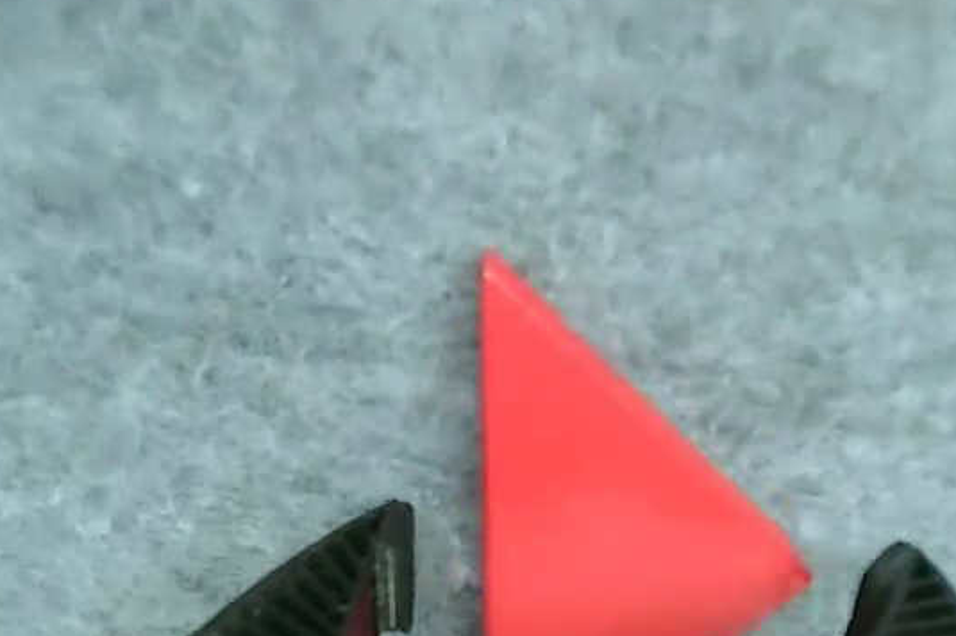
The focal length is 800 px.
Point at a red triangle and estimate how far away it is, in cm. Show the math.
Location: (631, 561)
Endpoints: (484, 527), (772, 524)
Apparent size = √((772 − 484)² + (527 − 524)²) = 288 px
Physical size ≈ 4.0 cm
Distance from the camera = focal length × physical size / apparent size = 800 × 4.0 / 288 = 11.1 cm
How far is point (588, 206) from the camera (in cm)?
10.5
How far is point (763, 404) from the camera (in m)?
0.115
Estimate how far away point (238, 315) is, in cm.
11.1
